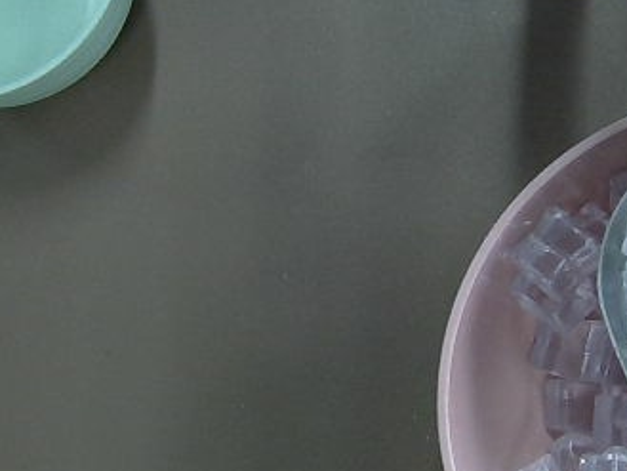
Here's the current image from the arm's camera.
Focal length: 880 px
Given pixel <290, 4> and pixel <566, 163>, the farther one from the lens is pixel <290, 4>.
The distance between the lens and pixel <292, 143> is 40.1 cm.
The depth of pixel <134, 344> is 39.7 cm.
From the lens, pixel <199, 277> is about 39.7 cm away.
